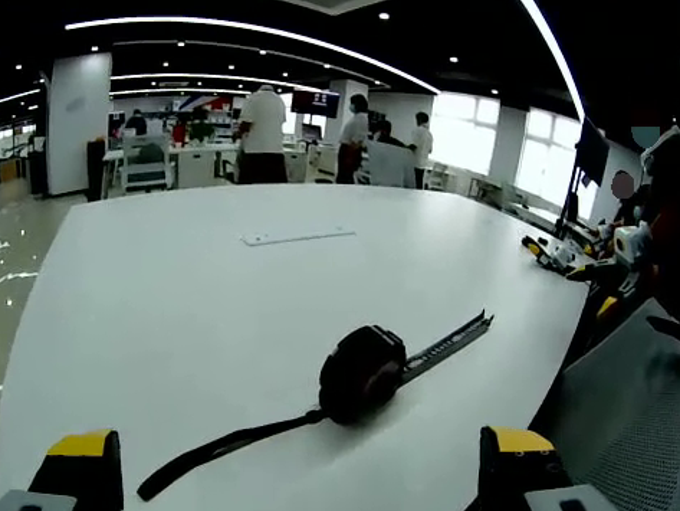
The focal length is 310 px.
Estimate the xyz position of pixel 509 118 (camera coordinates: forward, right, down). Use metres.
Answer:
(4.811, 3.293, -2.688)

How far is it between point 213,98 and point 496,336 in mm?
7018

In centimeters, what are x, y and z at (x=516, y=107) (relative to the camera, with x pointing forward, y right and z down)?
(464.1, 341.5, -289.8)

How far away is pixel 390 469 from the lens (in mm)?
215

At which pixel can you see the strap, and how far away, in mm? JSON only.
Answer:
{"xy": [223, 446], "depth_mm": 210}

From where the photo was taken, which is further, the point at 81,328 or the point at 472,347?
the point at 472,347

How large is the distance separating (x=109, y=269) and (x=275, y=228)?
0.39 meters

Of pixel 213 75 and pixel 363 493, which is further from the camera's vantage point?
pixel 213 75

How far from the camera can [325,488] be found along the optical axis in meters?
0.19

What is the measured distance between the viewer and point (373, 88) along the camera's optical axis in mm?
6805

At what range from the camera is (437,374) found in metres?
0.34

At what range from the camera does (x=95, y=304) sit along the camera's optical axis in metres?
0.34

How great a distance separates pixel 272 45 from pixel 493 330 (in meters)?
5.70

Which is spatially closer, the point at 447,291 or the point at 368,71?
the point at 447,291

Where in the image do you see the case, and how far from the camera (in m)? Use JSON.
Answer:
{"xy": [361, 372], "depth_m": 0.246}

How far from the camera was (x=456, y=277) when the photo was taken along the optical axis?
24.09 inches

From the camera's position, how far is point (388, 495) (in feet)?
0.62

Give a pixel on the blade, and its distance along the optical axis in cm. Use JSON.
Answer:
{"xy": [449, 344], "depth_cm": 39.1}

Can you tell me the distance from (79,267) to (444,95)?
23.427 ft

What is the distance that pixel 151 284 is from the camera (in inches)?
16.39
